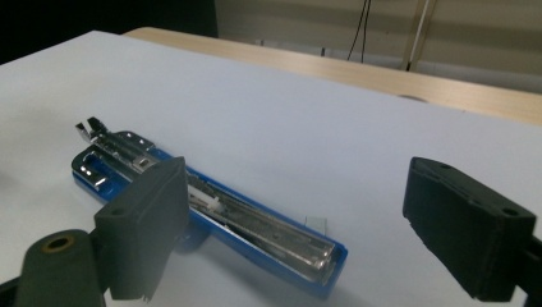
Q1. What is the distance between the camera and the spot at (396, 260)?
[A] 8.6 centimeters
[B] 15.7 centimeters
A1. B

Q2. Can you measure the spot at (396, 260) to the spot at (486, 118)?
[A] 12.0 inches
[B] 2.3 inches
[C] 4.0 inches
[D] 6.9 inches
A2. D

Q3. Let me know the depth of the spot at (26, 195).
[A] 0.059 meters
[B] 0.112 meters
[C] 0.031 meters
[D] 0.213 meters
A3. D

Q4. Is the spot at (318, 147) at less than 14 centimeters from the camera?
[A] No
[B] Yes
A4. A

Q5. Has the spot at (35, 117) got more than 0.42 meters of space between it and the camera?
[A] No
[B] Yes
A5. A

